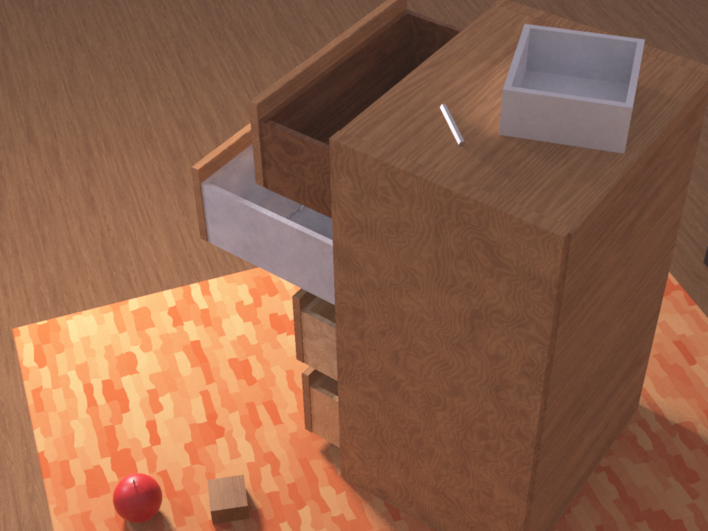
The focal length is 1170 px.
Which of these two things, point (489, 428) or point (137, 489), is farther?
point (137, 489)

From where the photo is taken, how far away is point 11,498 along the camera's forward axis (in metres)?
2.656

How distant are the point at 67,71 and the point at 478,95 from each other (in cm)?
291.6

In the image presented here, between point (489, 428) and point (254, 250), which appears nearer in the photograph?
point (489, 428)

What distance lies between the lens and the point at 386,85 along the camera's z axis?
1.562 m

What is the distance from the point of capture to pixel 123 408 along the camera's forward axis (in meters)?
1.753

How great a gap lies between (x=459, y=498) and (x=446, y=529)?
0.084 metres

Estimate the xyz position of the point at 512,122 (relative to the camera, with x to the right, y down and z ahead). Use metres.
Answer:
(0.169, -0.152, 1.243)

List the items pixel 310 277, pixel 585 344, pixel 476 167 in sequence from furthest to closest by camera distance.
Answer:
pixel 310 277 → pixel 585 344 → pixel 476 167

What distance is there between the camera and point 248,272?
1.973 m

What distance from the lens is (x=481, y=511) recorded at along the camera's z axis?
1.489m

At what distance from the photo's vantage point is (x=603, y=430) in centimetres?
160.2

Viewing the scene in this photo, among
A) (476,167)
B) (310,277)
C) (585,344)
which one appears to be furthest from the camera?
(310,277)

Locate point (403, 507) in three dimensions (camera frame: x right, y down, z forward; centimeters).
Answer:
(6.7, 33.1, 159.9)

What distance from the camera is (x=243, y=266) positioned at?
10.587 ft

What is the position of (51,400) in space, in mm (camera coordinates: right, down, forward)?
(-458, 205, 1766)

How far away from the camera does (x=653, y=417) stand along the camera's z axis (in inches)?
67.94

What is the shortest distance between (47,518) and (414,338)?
154.0 centimetres

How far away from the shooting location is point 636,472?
165.2 cm

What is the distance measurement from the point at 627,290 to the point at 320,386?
461 millimetres

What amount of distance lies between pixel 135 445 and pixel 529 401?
0.658 meters

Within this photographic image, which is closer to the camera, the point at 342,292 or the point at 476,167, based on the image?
the point at 476,167

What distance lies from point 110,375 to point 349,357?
1.642 feet
